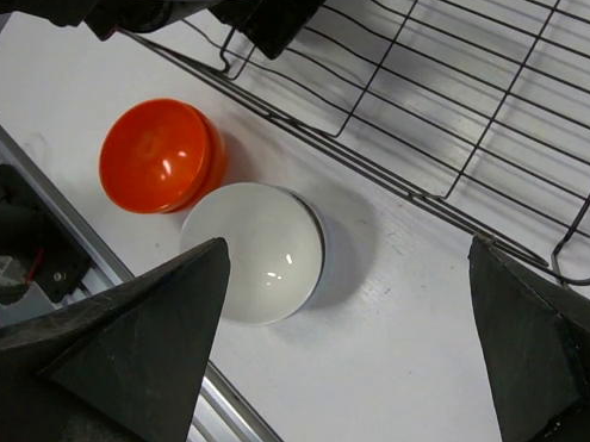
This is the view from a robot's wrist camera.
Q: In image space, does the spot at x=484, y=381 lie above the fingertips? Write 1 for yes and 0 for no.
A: 0
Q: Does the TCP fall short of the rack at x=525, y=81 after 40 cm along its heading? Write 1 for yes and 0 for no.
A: 0
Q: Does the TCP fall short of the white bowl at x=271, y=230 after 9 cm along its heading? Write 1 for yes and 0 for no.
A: 1
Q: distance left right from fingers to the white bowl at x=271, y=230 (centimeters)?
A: Left: 8.4 cm
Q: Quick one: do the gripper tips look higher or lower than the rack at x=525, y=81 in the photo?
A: Lower
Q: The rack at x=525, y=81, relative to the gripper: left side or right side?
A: Right
